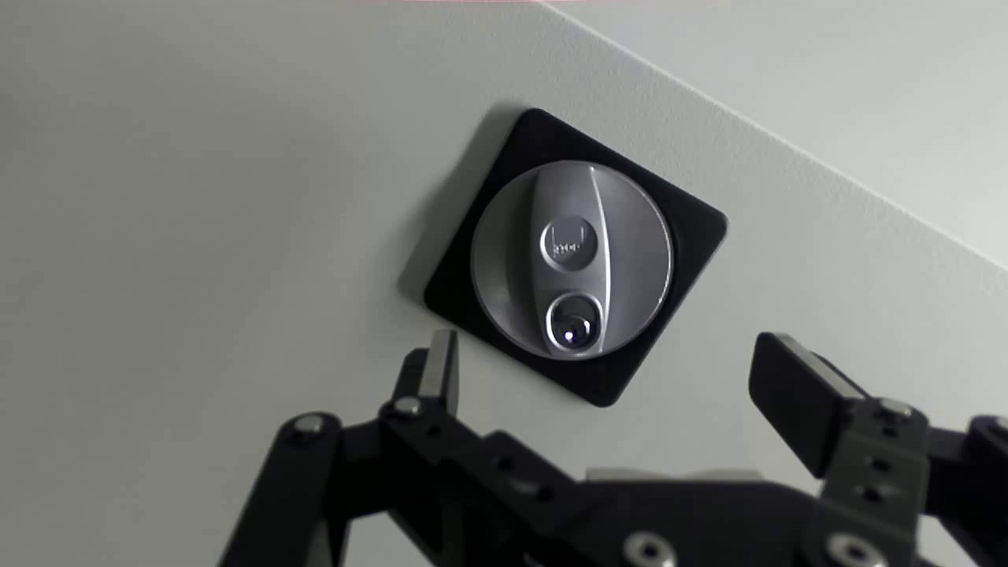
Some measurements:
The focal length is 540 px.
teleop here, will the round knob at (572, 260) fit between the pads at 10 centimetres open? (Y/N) Y
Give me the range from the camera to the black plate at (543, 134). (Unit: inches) That's 8.6 inches.
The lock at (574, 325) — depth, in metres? Around 0.213 metres.
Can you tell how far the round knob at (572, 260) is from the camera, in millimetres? About 214 millimetres.
